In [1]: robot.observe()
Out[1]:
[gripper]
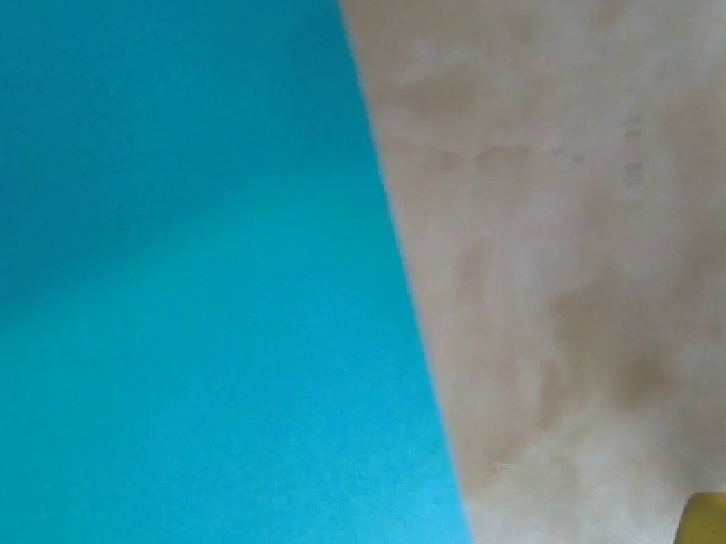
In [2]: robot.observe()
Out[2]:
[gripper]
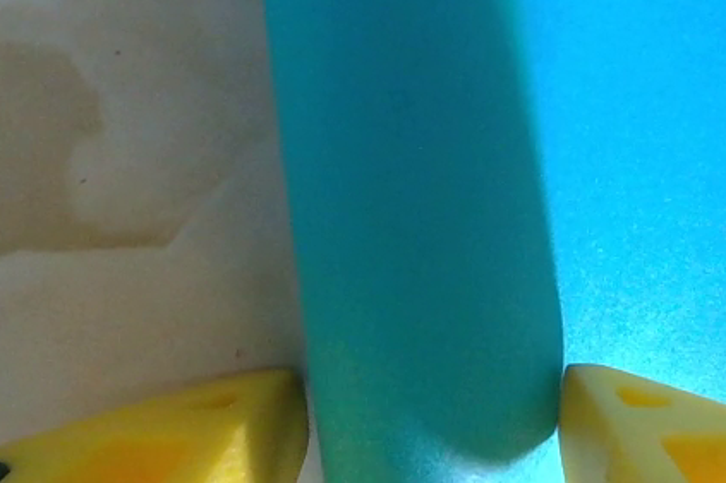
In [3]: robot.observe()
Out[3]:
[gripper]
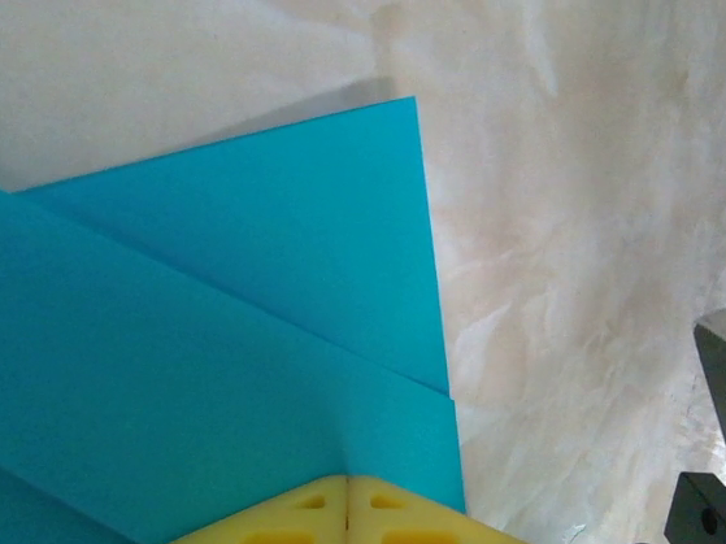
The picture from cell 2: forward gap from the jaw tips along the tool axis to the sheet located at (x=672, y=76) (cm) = 1.9
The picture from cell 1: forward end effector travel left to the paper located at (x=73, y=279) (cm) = 4.4
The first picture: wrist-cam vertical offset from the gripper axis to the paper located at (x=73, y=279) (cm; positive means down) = -1.4
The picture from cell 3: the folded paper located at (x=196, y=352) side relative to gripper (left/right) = left
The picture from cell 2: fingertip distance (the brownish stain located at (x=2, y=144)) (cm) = 6.1
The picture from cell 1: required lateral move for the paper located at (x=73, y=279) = left
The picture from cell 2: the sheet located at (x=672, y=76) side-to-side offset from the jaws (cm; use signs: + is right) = 3.4
